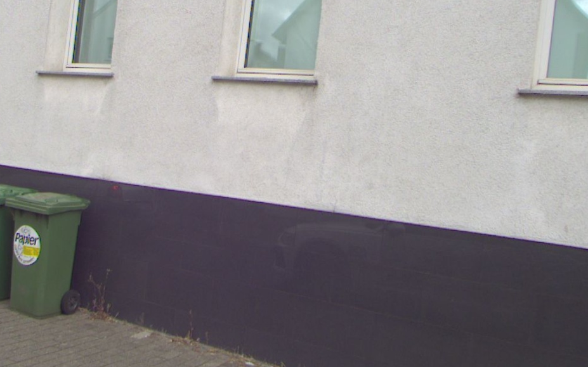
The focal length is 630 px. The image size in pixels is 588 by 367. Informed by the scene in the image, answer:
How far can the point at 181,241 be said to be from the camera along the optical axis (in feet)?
15.7

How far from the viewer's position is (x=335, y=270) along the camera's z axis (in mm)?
4321

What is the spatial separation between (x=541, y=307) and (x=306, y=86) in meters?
1.97

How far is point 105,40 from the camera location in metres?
5.46

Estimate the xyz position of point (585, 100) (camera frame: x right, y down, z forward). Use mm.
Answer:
(1641, -461, 3862)

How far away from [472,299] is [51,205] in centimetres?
310

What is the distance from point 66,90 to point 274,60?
1.89m

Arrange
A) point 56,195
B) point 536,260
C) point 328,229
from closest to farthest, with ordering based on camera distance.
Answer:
point 536,260 → point 328,229 → point 56,195

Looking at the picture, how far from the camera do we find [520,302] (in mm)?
3903

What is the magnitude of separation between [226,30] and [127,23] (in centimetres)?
92

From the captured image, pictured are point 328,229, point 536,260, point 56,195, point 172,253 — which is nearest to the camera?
point 536,260

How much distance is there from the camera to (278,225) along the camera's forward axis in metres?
4.47

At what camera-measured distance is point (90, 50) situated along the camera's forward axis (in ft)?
19.3

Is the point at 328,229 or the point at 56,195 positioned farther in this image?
the point at 56,195

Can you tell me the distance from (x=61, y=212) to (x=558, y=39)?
3.61 meters

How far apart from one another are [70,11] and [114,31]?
3.12 ft

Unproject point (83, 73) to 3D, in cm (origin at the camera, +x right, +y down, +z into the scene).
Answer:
(-180, -90, 515)

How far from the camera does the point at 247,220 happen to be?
4546 millimetres

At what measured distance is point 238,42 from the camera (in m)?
4.92

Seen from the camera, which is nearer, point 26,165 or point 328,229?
point 328,229

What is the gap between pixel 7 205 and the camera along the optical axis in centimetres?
472

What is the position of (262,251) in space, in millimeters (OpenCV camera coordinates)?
(-234, 469, 4507)

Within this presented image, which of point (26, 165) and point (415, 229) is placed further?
point (26, 165)
